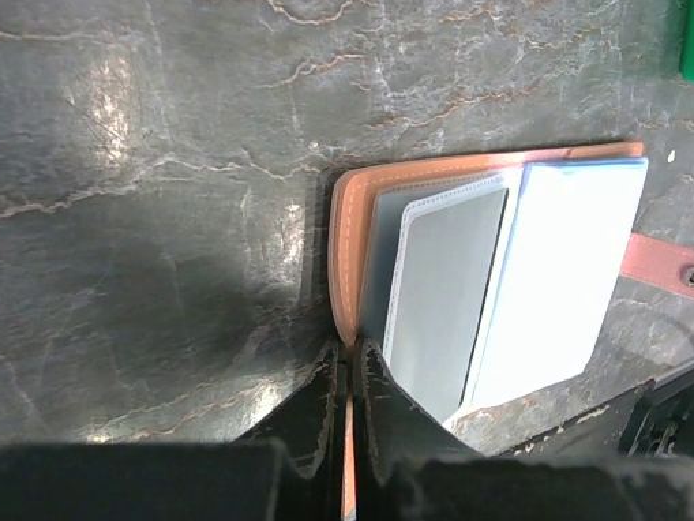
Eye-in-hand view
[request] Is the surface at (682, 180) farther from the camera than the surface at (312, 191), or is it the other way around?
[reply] The surface at (682, 180)
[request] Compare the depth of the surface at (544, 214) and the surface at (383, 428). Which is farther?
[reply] The surface at (544, 214)
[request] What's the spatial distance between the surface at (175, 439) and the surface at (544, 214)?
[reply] Approx. 138 millimeters
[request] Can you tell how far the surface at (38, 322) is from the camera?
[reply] Approx. 98 millimeters
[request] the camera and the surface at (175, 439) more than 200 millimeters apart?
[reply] No
